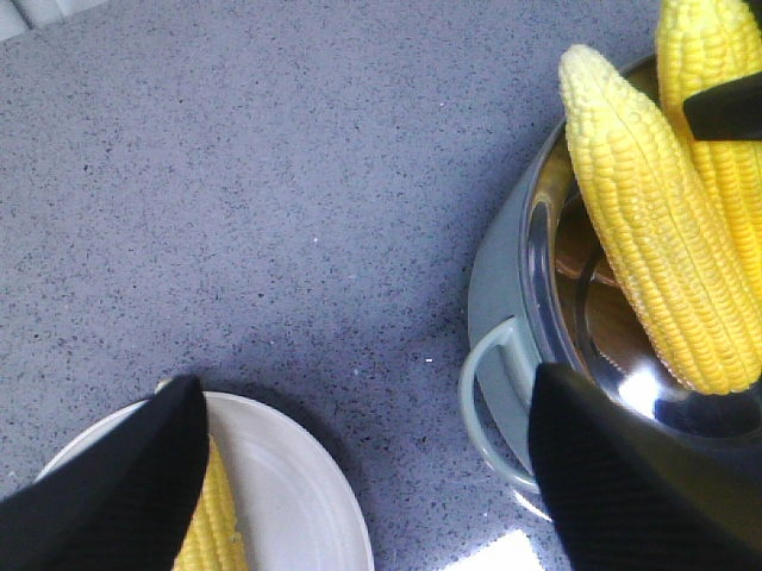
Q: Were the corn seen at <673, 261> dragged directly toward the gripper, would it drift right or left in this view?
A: Left.
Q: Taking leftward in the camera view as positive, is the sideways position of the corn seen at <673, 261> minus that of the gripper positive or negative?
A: Negative.
